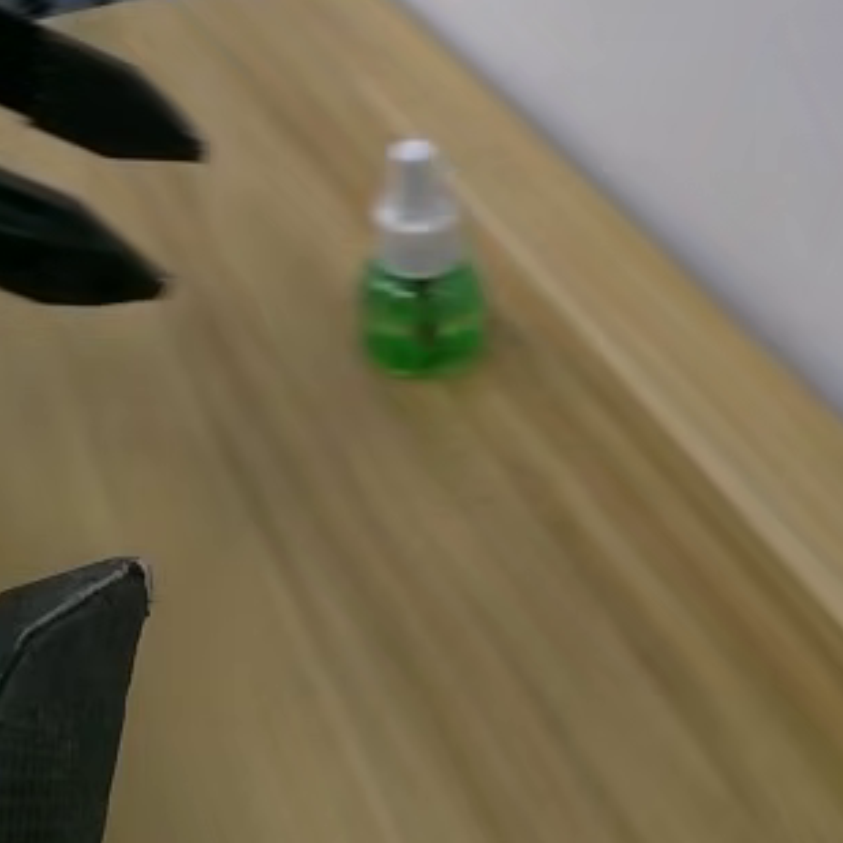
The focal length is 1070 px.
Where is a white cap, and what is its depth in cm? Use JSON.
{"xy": [418, 211], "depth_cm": 38.7}
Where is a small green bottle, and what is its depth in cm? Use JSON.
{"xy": [424, 312], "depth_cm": 40.4}
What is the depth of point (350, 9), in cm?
63.7
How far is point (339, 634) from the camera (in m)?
0.337
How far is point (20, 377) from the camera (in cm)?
42.2
